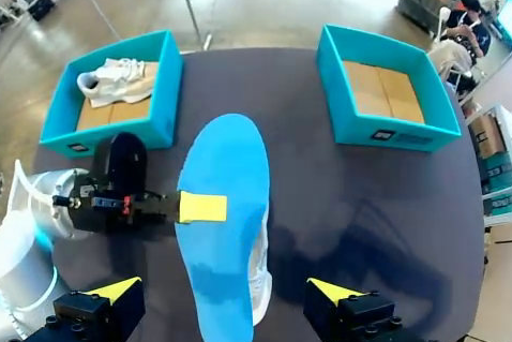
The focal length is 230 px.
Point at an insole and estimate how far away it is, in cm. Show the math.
Location: (225, 164)
Endpoints: (175, 230), (256, 236)
Span in the image = sqrt((256 - 175)**2 + (236 - 230)**2) = 81 px
True span ~ 7.5 cm
Distance = focal length * true span / span in the image = 230 * 7.5 / 81 = 21.3 cm
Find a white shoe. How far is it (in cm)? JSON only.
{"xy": [258, 274], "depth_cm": 37.0}
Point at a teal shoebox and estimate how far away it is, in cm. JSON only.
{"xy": [156, 46], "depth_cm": 49.9}
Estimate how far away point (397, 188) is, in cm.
46.1
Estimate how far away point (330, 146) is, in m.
0.500
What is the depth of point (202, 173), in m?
0.211
